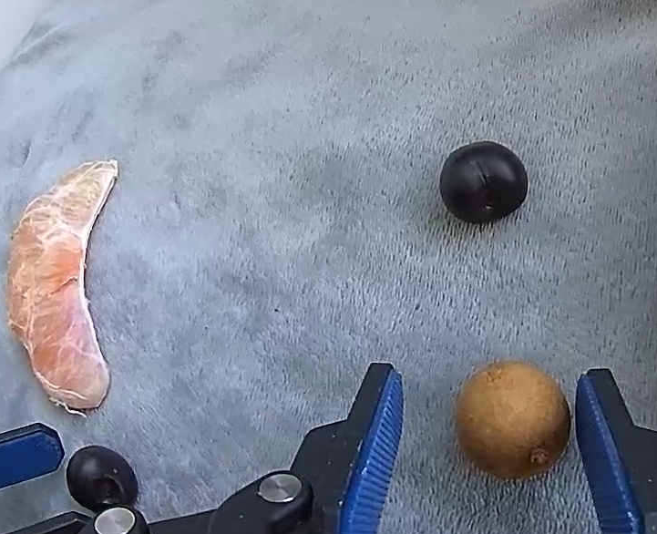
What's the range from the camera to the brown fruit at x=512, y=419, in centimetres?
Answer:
The camera is 10.8 centimetres from the brown fruit at x=512, y=419.
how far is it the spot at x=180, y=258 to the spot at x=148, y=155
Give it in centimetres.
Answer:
Just about 5.9 centimetres.
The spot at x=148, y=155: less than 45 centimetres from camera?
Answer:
Yes
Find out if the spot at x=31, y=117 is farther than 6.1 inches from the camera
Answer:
Yes
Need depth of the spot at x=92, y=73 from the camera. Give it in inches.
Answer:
It's about 11.0 inches away.
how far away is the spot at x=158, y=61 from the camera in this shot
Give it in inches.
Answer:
The spot at x=158, y=61 sits about 10.0 inches away.
